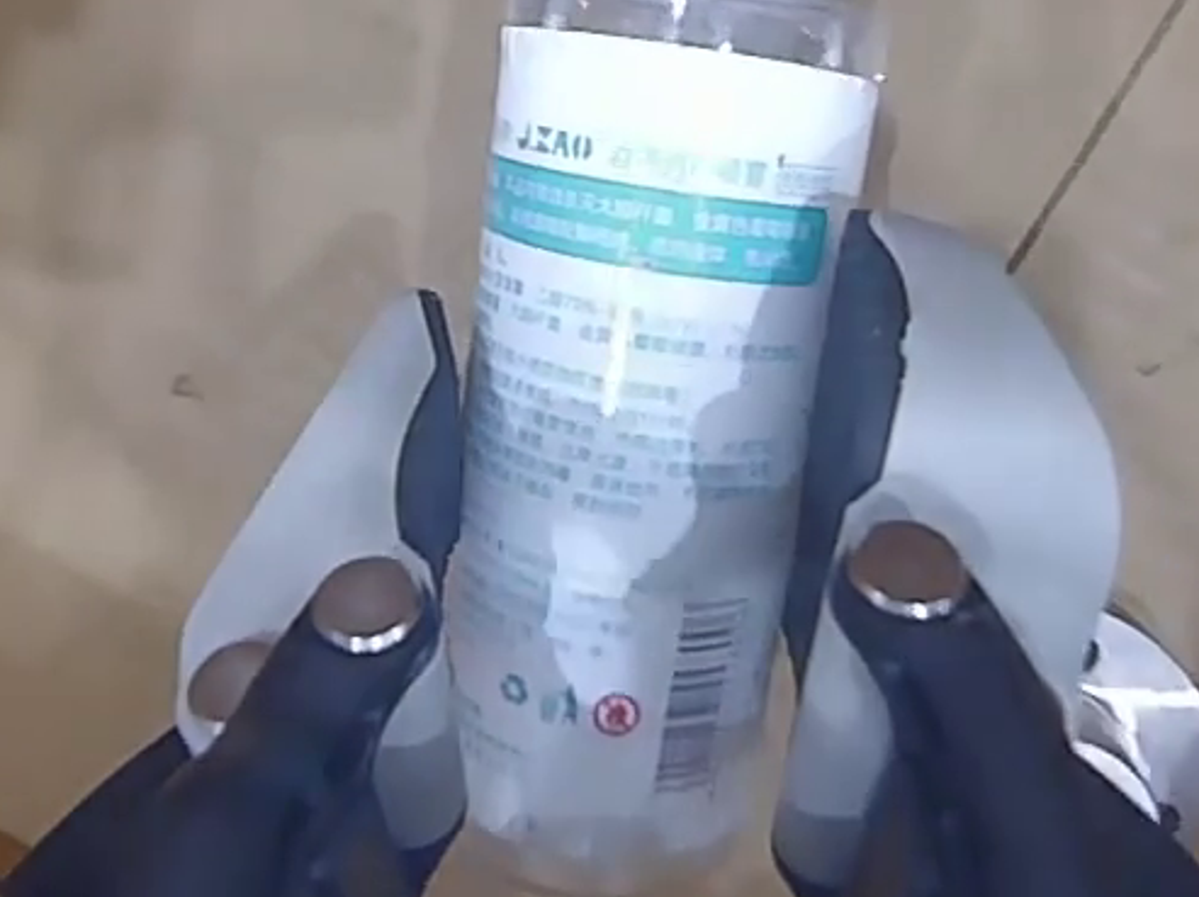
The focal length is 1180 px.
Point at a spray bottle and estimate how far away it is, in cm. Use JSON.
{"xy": [687, 83], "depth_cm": 10.9}
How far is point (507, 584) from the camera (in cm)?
11.9
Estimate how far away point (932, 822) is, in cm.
7.4
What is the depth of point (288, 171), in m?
0.169
